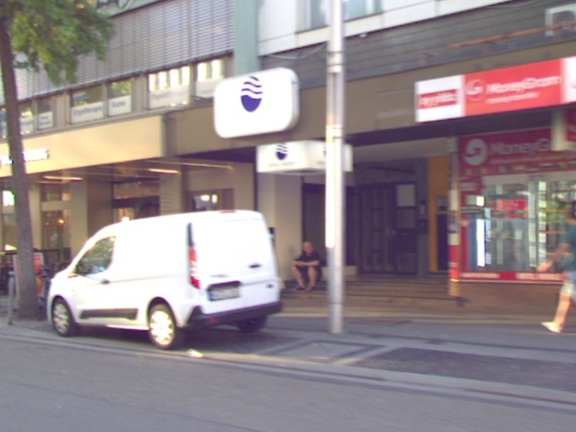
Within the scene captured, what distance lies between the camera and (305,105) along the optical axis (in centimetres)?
1320

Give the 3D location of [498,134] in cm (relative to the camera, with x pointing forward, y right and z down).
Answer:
(1360, 355, -133)

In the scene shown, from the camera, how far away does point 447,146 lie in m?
16.0

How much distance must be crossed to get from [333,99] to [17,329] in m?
6.63

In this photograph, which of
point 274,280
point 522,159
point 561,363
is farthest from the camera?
point 522,159

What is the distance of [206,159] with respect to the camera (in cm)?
1640

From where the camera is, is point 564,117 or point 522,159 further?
point 522,159

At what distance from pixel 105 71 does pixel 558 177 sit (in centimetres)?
1240

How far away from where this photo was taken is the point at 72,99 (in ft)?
72.3

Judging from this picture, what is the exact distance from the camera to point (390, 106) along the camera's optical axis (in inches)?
475

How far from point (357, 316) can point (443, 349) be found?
3587 millimetres

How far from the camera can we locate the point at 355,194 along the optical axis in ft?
62.7

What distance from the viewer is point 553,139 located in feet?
42.4

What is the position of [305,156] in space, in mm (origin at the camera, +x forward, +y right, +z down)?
(13897, 309, -984)

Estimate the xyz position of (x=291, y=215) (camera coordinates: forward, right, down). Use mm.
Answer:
(17505, 87, -8)

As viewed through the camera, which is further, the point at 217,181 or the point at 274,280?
the point at 217,181

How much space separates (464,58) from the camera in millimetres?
11251

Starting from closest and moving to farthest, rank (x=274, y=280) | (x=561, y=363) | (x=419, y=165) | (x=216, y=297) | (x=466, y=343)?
1. (x=561, y=363)
2. (x=466, y=343)
3. (x=216, y=297)
4. (x=274, y=280)
5. (x=419, y=165)

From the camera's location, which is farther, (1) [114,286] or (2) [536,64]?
(1) [114,286]

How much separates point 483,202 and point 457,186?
7.81 feet

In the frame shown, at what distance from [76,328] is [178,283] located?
297 centimetres

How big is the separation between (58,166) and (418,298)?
8451 millimetres

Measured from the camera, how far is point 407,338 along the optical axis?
35.3 ft
